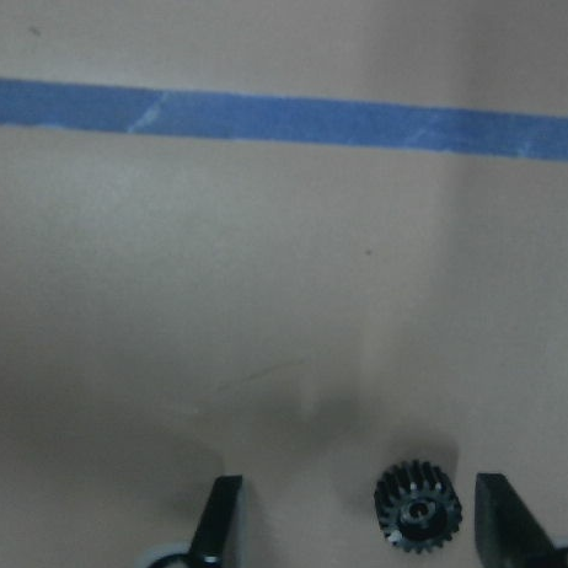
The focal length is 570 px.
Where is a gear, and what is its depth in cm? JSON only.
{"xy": [418, 504], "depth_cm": 15.0}
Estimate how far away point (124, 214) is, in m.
0.14
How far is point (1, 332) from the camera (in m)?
0.14
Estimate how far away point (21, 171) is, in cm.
13.2
